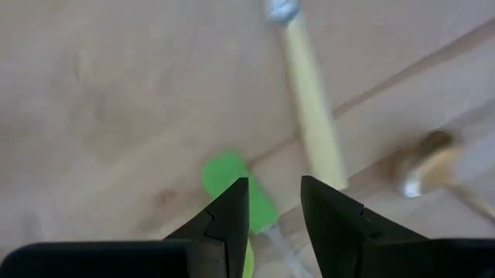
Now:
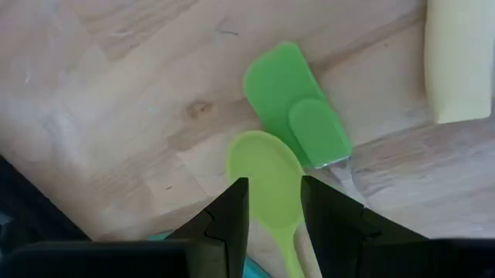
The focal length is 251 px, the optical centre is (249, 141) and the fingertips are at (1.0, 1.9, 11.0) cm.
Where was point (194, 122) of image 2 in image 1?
[162, 207]
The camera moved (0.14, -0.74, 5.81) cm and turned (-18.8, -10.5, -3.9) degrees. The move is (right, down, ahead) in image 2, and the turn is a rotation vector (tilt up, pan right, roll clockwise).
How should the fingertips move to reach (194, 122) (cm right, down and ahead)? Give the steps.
Same point in image 1: (162, 207)
Lens distortion: small
Corrected for the turn = (162, 207) rotated by (18.8, 10.5, 3.9) degrees = (212, 118)
Parallax in x = 212 - 194 = 18 px
Pixels from centre = 212 - 249 = -37 px
Depth = (focal length · move right - pixels from centre · move ahead) / parallax = (251 · 0.14 - (-37) · 5.81) / 18 = (35.14 - (-214.97)) / 18 = 250.11 / 18 = 13.9 cm
Right of the camera = (x - centre x) · depth / focal length = (194 - 249) · 13.9 / 251 = -3.0 cm
Down from the camera = (y - centre y) · depth / focal length = (122 - 141) · 13.9 / 251 = -1.1 cm
From the fingertips = (right, down, depth) - fingertips = (-3.0, -1.1, 13.9) - (1.0, 1.9, 11.0) = (-4.0, -3.0, 2.9) cm
Between the fingers? no
